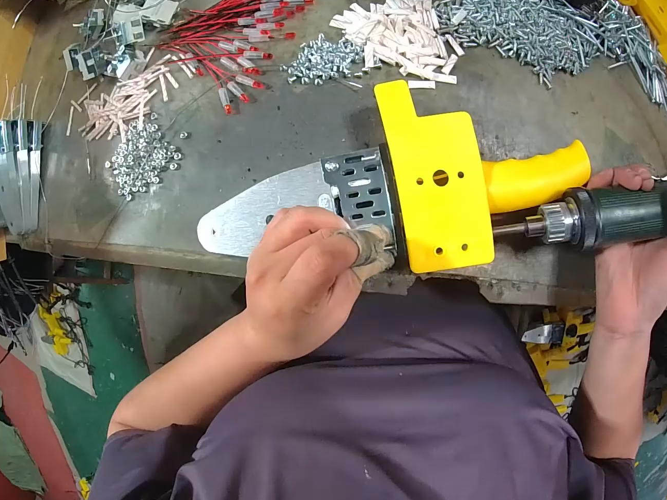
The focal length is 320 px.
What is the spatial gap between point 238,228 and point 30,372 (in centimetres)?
271.8

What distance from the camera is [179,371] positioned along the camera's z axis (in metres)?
0.248

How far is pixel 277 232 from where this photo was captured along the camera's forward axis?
0.624ft

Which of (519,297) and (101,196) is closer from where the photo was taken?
(519,297)

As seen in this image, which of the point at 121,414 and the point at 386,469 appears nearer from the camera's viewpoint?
the point at 386,469

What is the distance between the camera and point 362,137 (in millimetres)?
236

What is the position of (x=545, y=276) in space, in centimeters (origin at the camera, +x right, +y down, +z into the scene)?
(18.1, 2.0, 22.5)

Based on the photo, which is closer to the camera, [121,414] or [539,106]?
[539,106]

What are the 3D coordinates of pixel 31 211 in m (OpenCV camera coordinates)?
(-0.398, -0.059, 0.279)

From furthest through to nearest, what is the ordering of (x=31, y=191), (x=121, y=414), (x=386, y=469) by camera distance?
(x=31, y=191) → (x=121, y=414) → (x=386, y=469)

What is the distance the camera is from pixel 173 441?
196 millimetres

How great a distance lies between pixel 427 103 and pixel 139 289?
4.411 feet

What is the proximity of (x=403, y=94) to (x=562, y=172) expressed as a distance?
4.96 inches

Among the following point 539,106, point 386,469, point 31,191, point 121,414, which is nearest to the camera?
point 386,469

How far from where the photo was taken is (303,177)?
22.6 cm

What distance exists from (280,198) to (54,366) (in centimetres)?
223.5

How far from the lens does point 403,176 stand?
195 millimetres

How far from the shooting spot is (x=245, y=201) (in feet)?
0.777

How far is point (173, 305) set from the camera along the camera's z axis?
3.881 ft

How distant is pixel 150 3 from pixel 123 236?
0.253m

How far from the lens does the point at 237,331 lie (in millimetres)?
225

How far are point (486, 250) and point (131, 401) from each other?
349 millimetres

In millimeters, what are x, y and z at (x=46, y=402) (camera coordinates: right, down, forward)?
(-2167, 1190, 1469)
